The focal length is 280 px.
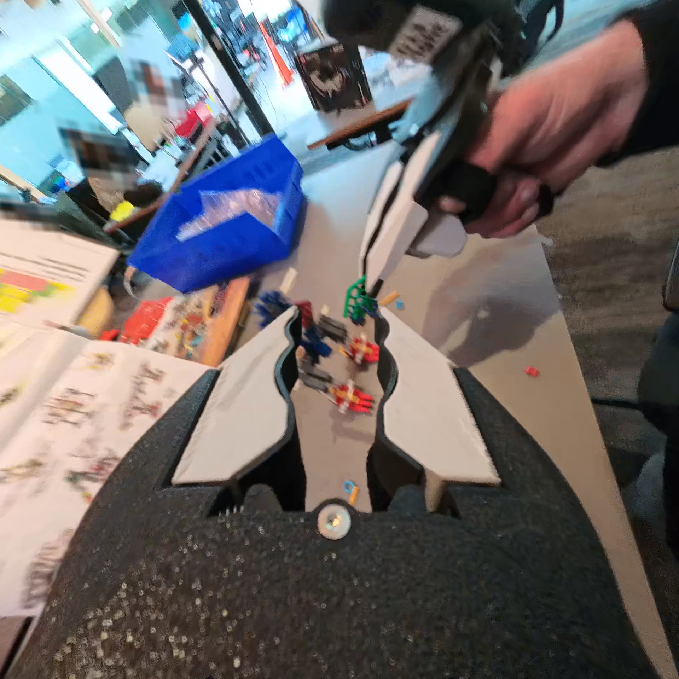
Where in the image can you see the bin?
(224, 213)

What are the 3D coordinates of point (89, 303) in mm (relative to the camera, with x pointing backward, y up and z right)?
(-292, 37, -256)

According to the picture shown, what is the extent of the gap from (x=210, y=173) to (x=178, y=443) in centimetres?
64.1

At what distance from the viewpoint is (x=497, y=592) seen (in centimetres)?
4.3

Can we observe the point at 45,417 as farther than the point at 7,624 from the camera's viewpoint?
No

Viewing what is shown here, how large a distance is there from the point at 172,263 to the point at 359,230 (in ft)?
1.087

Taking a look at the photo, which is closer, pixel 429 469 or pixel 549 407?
pixel 429 469

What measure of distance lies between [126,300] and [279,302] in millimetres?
3868

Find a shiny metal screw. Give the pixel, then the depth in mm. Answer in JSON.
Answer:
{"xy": [333, 521], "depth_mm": 52}

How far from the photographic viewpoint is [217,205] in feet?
1.777

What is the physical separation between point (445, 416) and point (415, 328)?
0.236 metres

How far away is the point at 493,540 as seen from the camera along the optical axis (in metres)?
0.049

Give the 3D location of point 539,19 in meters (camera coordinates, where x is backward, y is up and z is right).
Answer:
(-1.400, 1.573, 0.981)

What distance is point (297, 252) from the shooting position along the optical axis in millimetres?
471

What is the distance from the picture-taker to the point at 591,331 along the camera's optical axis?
107.3 cm

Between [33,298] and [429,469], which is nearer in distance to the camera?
[429,469]

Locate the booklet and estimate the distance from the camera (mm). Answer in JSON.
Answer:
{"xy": [84, 411], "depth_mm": 221}

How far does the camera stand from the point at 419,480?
0.211ft

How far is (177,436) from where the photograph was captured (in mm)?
71

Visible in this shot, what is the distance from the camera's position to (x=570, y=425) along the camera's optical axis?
208 millimetres
